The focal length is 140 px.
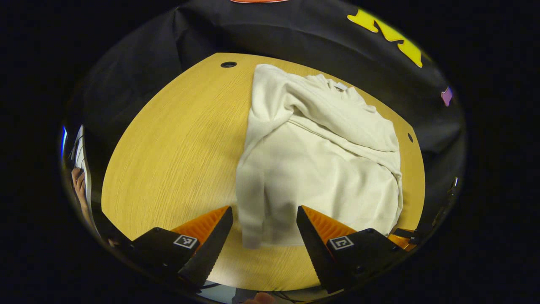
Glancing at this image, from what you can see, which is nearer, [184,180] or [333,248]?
[333,248]

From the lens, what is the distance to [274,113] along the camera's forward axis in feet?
0.711

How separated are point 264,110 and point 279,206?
176 mm

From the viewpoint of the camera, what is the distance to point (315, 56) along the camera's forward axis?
34.4 cm

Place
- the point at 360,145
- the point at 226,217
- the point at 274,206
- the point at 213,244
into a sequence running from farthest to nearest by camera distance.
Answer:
the point at 360,145 → the point at 274,206 → the point at 226,217 → the point at 213,244

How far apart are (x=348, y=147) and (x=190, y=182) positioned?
11.14 inches

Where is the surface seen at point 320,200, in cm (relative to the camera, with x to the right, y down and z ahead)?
(7.4, 7.5, 17.5)

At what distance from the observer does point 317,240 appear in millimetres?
73

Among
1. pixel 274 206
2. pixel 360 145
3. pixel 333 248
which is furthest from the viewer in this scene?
pixel 360 145

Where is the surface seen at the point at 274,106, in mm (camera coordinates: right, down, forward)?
(9, -95, 217)

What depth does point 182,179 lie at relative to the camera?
0.179m

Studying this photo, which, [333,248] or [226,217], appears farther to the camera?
[226,217]

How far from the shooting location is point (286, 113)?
22.5 cm

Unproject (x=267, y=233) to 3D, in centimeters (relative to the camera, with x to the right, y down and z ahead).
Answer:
(-0.3, 12.3, 15.9)

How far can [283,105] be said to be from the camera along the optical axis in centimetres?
22.5

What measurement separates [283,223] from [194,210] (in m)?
0.130

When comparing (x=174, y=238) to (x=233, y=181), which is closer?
(x=174, y=238)

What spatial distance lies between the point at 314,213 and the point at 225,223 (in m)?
0.086

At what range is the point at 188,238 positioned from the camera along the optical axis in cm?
6.0

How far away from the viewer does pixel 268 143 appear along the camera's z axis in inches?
8.16

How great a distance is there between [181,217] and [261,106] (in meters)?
0.250

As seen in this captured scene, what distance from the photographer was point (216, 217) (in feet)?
0.346

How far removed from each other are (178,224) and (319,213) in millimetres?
201
